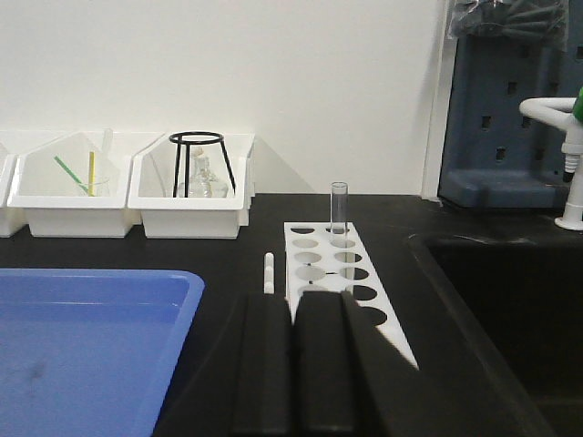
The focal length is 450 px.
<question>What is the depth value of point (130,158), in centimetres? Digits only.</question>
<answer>62.7</answer>
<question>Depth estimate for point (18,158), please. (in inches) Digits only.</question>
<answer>24.6</answer>
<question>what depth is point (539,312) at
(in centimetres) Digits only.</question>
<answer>68.6</answer>
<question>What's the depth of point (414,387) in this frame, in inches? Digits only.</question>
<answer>3.0</answer>
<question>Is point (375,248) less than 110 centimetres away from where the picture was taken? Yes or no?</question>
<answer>Yes</answer>
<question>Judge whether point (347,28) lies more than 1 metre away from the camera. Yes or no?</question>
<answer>No</answer>
